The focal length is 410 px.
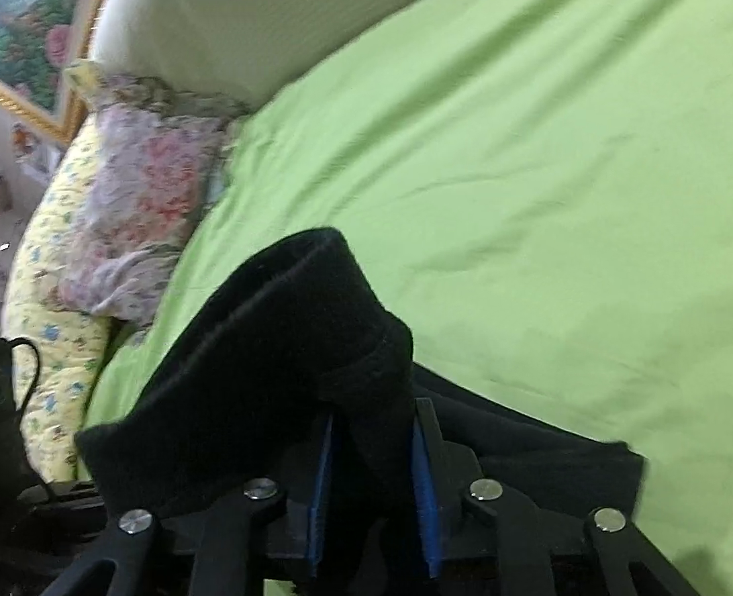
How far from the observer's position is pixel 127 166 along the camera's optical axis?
22.59 inches

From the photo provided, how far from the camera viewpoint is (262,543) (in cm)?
6.4

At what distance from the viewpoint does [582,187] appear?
19.6 cm

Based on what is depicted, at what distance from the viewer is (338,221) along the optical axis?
0.346m

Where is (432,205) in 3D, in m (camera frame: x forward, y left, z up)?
(0.274, -0.045, 0.063)

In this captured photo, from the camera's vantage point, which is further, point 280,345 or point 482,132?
point 482,132

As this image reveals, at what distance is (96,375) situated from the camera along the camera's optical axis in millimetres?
591

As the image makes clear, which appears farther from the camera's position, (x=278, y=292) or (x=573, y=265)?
(x=573, y=265)

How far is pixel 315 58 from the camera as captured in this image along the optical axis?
0.485 m

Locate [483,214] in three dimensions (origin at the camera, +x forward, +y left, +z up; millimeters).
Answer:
(240, -71, 51)

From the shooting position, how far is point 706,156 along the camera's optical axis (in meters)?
0.143

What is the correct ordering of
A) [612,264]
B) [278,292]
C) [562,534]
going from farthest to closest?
[612,264], [278,292], [562,534]

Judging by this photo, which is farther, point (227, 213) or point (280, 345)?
point (227, 213)

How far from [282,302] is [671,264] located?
163 mm

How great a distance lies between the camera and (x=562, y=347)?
17.4cm

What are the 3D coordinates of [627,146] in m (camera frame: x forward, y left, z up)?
(0.181, -0.143, 0.084)

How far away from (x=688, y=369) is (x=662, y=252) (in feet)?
0.184

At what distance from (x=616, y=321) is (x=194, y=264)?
53.3cm

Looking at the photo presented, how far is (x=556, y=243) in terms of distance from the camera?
198 millimetres

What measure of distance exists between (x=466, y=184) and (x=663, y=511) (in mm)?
221

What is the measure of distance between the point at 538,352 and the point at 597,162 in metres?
0.112

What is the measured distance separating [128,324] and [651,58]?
0.799m

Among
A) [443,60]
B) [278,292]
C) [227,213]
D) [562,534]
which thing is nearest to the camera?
[562,534]
